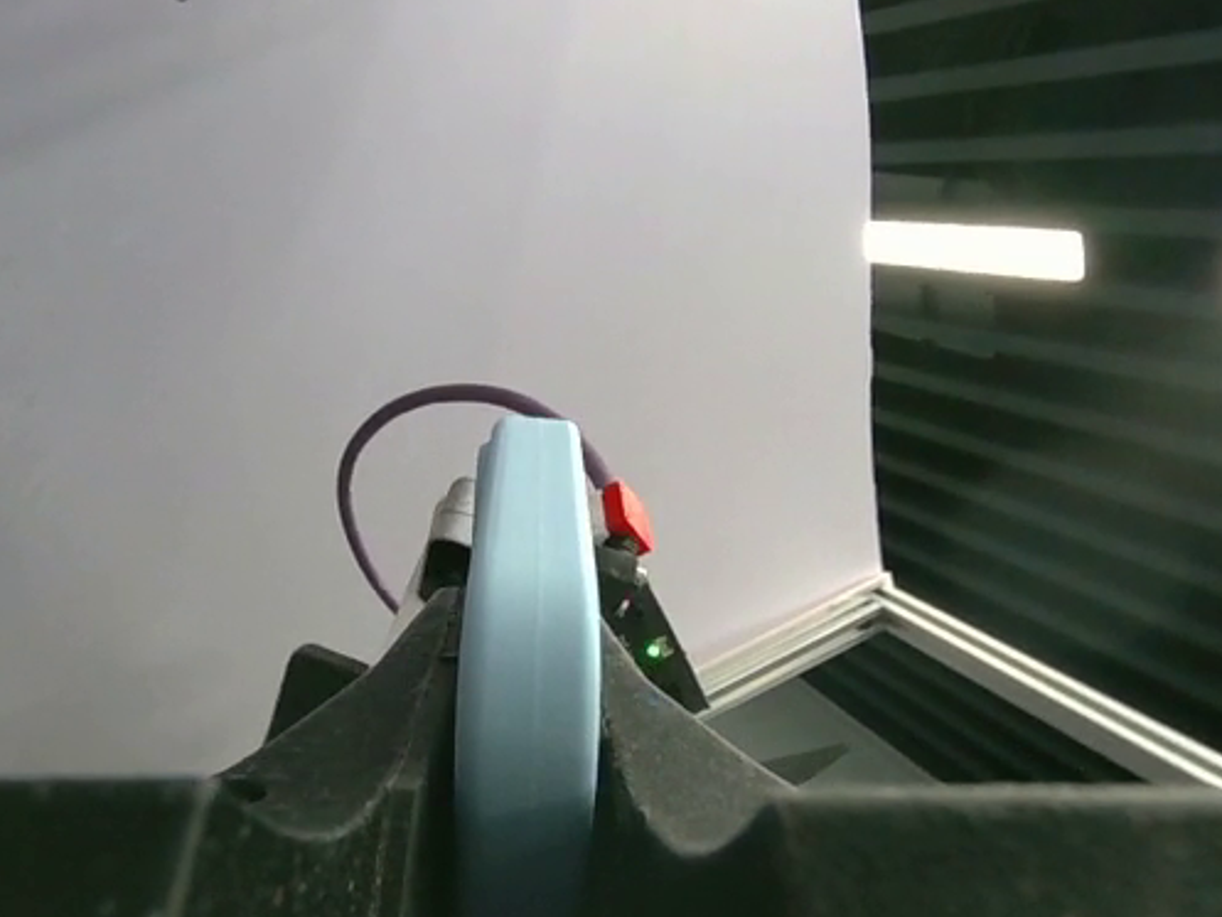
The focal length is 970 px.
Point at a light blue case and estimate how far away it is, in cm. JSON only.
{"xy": [527, 736], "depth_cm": 8.3}
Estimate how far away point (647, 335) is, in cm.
77.9
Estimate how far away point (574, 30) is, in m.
0.674
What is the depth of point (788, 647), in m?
0.942
